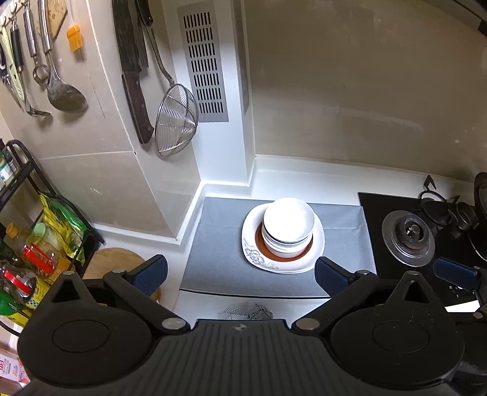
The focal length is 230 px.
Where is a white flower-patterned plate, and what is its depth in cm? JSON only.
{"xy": [303, 264], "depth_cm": 52.1}
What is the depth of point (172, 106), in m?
0.386
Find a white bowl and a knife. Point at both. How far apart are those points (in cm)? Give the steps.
White bowl: at (288, 217), depth ≈ 51.1 cm
Knife: at (124, 28), depth ≈ 23.0 cm
Offset in the image plane ≈ 40.7 cm
Depth offset = 51.1 - 23.0 = 28.1 cm
Total distance = √(offset in the image plane² + depth offset²) = √(40.7² + 28.1²) = 49.5 cm
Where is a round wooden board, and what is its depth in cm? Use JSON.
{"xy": [110, 259], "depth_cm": 56.5}
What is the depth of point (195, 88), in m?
0.472
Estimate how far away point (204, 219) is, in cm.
64.6
